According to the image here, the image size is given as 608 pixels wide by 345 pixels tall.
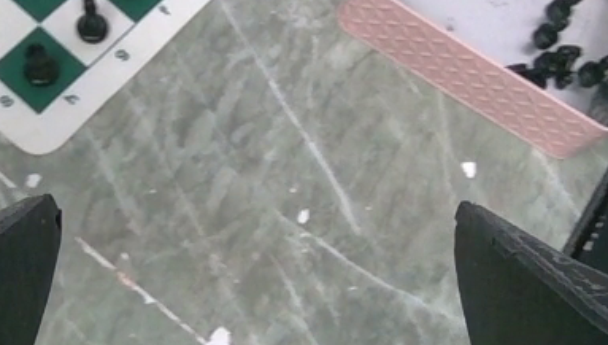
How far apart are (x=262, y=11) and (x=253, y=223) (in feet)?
0.42

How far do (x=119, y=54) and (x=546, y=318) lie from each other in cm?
31.9

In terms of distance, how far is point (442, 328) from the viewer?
15.01 inches

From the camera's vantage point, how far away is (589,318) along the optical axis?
8.7 centimetres

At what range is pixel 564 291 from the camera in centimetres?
9.7

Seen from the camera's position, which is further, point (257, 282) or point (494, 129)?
point (494, 129)

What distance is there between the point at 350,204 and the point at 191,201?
0.09 meters

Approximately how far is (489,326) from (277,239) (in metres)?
0.25

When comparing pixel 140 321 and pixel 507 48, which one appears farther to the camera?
pixel 507 48

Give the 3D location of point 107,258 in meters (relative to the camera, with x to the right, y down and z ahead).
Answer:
(-0.100, 0.043, 0.347)

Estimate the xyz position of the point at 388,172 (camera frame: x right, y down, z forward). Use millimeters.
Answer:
(48, -1, 398)

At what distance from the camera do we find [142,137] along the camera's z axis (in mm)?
367

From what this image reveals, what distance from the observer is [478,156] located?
16.32 inches

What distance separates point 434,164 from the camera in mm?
406

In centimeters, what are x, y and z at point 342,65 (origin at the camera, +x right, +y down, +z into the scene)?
(2.2, -6.4, 40.8)

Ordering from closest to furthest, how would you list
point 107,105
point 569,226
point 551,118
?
point 107,105 < point 551,118 < point 569,226

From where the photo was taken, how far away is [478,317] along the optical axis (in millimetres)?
133

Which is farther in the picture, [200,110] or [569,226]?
[569,226]

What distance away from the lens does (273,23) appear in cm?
40.4

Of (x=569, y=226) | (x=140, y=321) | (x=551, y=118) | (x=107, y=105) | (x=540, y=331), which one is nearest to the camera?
(x=540, y=331)

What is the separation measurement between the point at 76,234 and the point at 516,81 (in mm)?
248

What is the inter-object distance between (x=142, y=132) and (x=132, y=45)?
5.1 centimetres

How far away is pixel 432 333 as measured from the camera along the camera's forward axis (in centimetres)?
37.9
